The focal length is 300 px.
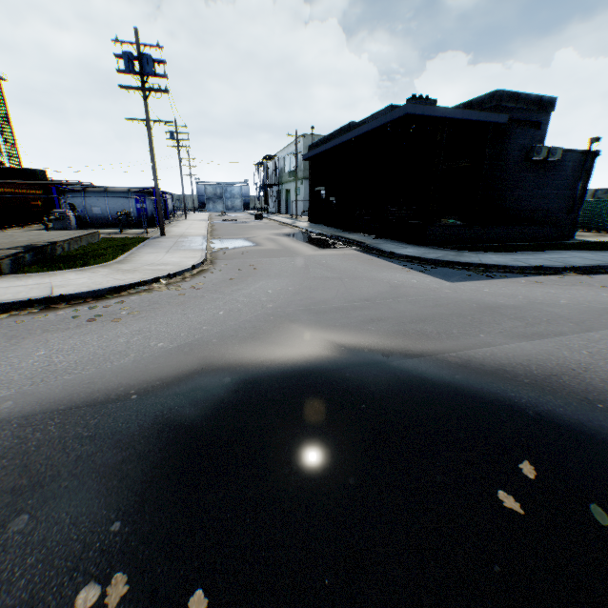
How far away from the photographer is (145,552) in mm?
1989

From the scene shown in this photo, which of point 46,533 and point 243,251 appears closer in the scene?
point 46,533

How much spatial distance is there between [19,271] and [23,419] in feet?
26.2

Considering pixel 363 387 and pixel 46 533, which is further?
pixel 363 387

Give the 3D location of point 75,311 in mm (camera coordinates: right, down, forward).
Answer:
(-4692, 144, 6258)

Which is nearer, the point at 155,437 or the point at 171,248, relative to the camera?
the point at 155,437

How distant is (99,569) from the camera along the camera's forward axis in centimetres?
189

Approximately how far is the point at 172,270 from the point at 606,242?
22571 millimetres

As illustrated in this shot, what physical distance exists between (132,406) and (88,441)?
55 cm

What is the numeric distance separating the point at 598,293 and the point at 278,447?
31.4 ft

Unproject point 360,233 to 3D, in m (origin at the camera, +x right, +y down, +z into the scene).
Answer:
(3.86, -4.87, 20.88)

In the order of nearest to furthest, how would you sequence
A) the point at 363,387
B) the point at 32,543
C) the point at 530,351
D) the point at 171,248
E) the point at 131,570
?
the point at 131,570 → the point at 32,543 → the point at 363,387 → the point at 530,351 → the point at 171,248

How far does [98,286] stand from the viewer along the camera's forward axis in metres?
7.37

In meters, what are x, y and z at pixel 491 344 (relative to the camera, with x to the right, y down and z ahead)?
(3.05, 0.66, 4.98)

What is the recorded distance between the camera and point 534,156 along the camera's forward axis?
1579 cm

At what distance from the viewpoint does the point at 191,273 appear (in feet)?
31.2

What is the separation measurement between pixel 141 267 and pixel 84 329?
15.0ft

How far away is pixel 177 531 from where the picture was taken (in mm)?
2117

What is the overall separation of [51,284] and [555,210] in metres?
23.8

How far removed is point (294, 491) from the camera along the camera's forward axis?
2418 mm

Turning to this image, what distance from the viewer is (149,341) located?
496 cm

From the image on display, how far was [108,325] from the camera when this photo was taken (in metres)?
5.59

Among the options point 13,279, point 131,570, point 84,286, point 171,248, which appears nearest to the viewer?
point 131,570
